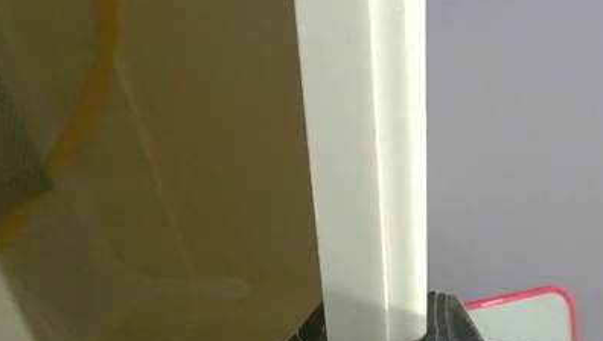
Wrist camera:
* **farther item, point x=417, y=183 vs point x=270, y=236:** Point x=270, y=236.
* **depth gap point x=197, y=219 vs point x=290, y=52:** 48mm.
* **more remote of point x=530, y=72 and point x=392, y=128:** Point x=530, y=72.
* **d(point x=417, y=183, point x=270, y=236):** 239mm.
